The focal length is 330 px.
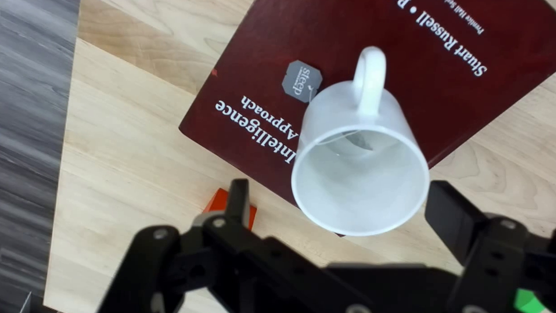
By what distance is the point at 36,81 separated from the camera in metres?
1.402

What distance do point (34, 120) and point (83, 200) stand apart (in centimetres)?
141.6

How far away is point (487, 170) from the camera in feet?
1.040

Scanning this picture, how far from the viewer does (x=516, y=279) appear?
84 mm

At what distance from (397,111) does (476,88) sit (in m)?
0.075

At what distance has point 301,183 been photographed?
20.9 centimetres

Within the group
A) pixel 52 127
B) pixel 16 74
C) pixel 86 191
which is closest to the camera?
pixel 86 191

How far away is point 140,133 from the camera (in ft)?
1.135

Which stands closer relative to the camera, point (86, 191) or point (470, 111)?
point (470, 111)

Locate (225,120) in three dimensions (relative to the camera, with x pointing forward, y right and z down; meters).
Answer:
(0.281, -0.044, -0.031)

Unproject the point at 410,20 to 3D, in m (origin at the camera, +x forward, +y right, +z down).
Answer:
(0.226, 0.090, -0.092)

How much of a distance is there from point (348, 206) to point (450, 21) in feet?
0.467

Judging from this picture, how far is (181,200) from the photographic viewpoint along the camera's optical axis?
0.388 m

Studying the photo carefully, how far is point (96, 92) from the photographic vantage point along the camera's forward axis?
32.7 cm

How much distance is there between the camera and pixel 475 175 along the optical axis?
32.2cm

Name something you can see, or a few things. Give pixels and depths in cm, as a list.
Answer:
- grey tag [301, 80]: 25.5 cm
- cup [361, 184]: 24.3 cm

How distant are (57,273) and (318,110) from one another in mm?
502
